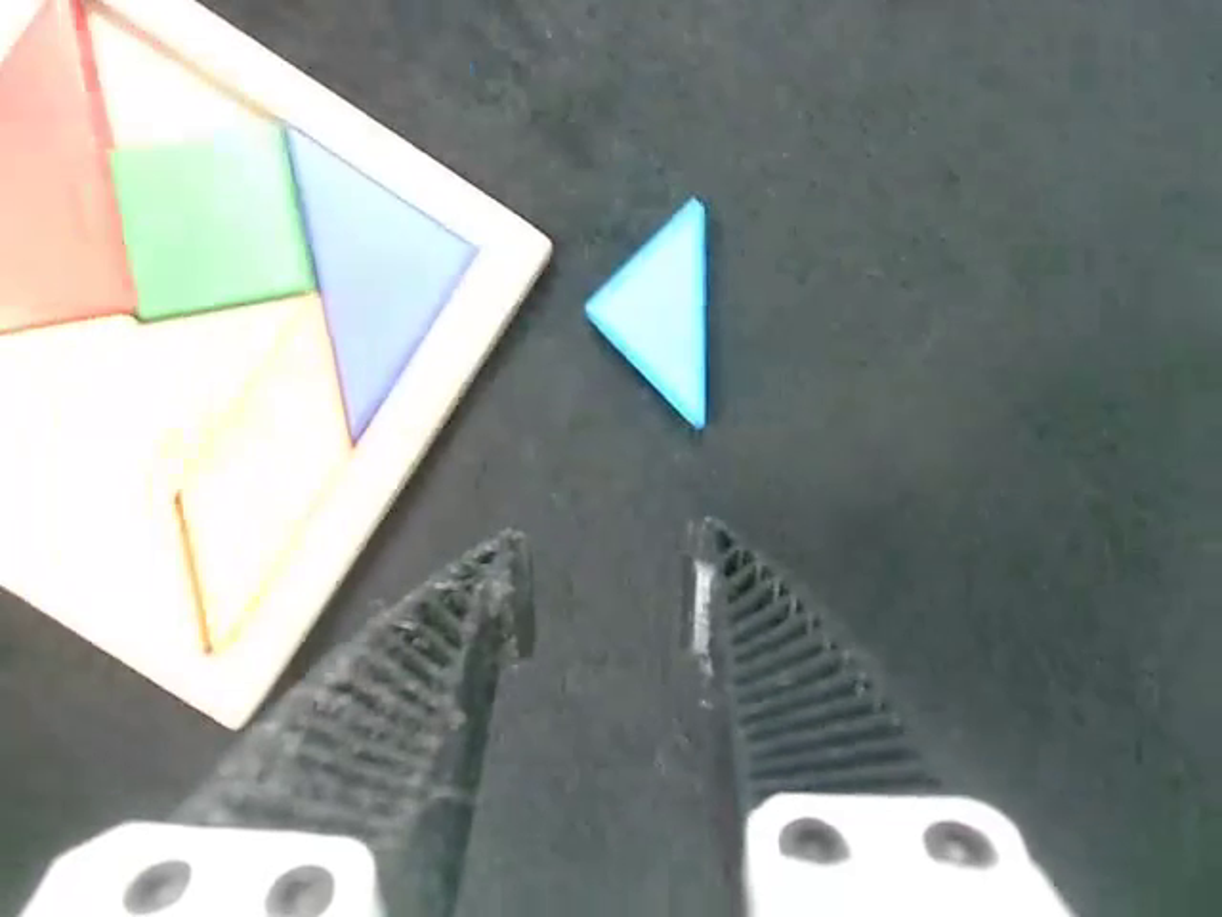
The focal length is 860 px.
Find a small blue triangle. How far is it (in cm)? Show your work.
Location: (659, 314)
Edge pixels: (585, 313), (709, 313)
Apparent size = 709 - 585 = 124 px
True size ~ 2.7 cm
Distance from the camera = focal length * true size / apparent size = 860 * 2.7 / 124 = 18.7 cm
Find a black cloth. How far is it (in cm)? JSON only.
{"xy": [955, 287], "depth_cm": 19.9}
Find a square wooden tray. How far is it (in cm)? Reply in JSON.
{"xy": [501, 268], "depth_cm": 18.5}
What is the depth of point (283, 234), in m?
0.183
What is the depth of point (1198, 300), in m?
0.204
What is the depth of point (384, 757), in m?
0.087
